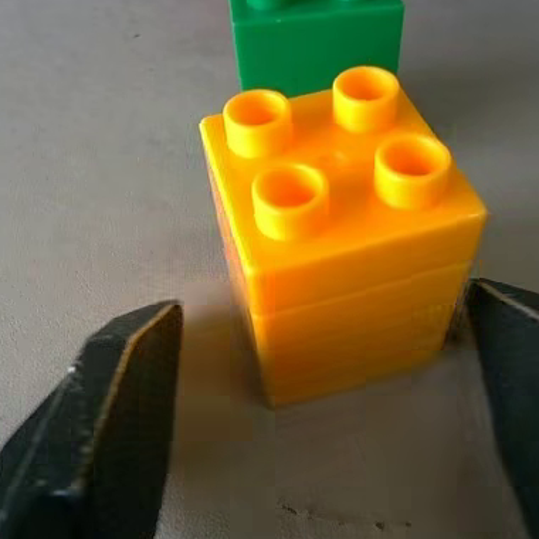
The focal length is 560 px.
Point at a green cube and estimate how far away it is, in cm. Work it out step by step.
Position in the image: (318, 9)
Endpoints: (231, 19), (402, 19)
Apparent span = 402 − 231 = 171 px
Real span ≈ 3.1 cm
Distance from the camera = focal length × real span / apparent span = 560 × 3.1 / 171 = 10.2 cm
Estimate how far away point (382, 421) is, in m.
0.09
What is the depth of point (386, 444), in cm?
8.8
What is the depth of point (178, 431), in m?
0.09
